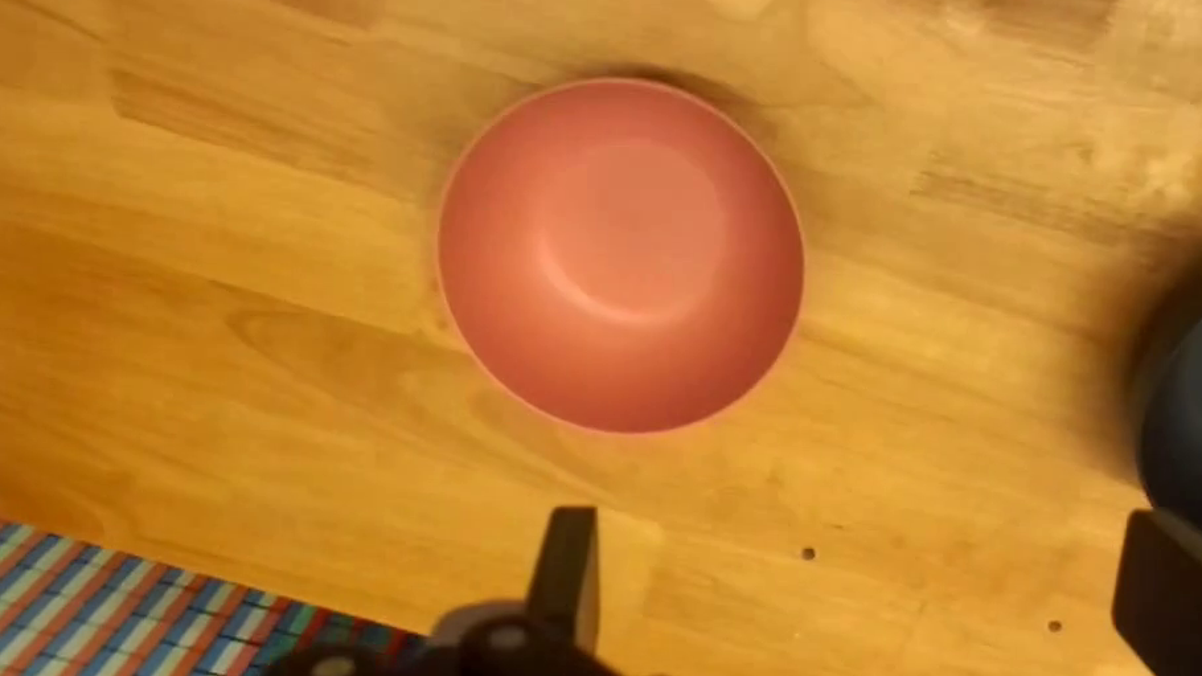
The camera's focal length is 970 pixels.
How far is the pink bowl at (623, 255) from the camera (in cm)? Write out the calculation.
Real span: about 17.6 cm
Edge pixels: (490, 126), (752, 388)
Span in pixels = sqrt((752 - 490)^2 + (388 - 126)^2) = 371 px
Depth = focal length * real span / span in pixels = 970 * 17.6 / 371 = 46.0 cm
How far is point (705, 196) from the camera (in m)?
0.484
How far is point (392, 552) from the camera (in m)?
0.622
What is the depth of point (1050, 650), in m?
0.605
